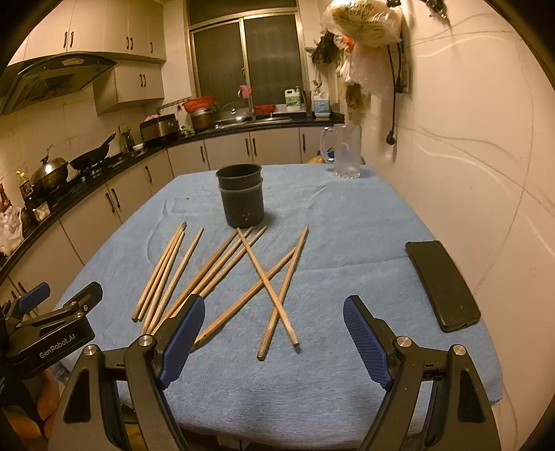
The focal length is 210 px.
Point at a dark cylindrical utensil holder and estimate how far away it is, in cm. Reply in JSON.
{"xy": [243, 198], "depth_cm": 35.5}
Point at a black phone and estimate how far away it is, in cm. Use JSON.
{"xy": [442, 284], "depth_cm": 23.4}
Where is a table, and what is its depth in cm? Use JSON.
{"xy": [347, 215], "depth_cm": 41.8}
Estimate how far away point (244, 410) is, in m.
0.153
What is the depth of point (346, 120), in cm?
127.1
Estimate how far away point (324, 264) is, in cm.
31.1
